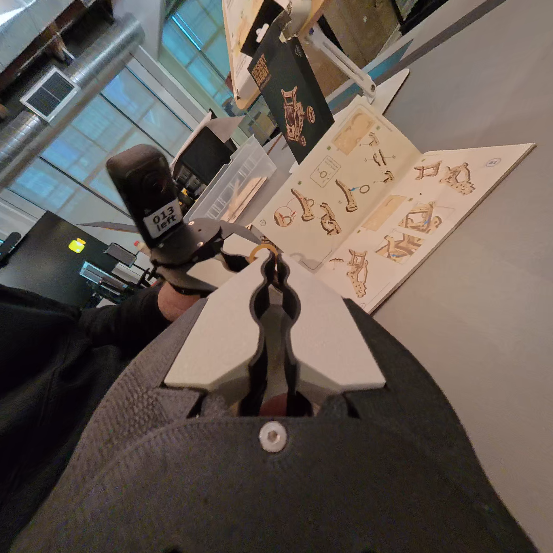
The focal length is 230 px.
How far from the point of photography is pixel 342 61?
1.136ft

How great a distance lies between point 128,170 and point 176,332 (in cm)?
15.4

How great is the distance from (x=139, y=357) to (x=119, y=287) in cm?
207.2

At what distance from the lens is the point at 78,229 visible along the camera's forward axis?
3.09 m

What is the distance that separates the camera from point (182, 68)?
170.14 inches

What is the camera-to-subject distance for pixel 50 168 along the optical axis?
395.7 cm

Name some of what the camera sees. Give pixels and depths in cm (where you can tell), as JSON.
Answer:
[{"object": "dark card", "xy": [290, 98], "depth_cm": 33.0}, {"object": "clear plastic container", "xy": [236, 182]}]

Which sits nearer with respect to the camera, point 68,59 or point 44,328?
point 44,328

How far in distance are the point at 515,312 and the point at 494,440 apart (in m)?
0.06

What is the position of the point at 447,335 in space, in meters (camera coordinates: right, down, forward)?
(0.095, 0.033, 0.129)

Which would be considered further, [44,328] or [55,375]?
[44,328]

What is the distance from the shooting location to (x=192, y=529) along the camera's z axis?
0.04 meters

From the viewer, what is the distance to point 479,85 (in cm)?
22.8

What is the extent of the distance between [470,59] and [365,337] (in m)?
0.38

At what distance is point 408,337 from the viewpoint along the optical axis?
0.14m

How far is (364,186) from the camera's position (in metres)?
0.23

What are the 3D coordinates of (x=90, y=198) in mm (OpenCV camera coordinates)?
(-3419, -1430, 4273)

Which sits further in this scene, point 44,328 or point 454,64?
point 454,64
